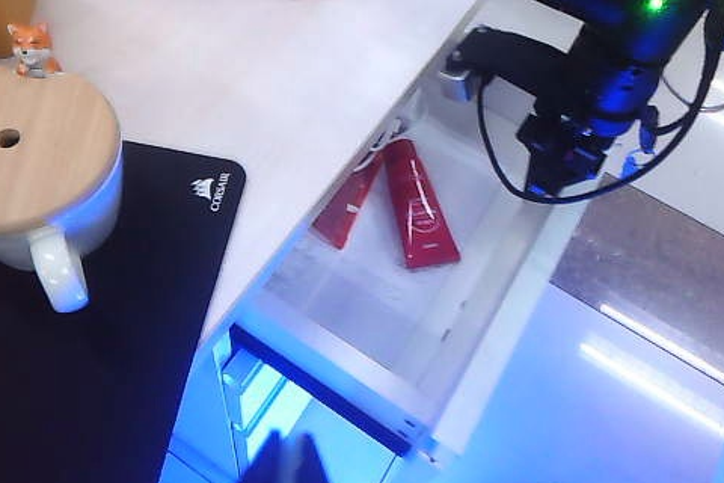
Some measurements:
How far must the end effector move forward until its tips are level with the white mug seen at <50, 249>? Tell me briefly.
Approx. 8.2 inches.
Estimate the left/right move needed to align the gripper with the white mug seen at <50, 249>. Tell me briefly.
5.6 inches to the left to line up with the white mug seen at <50, 249>.
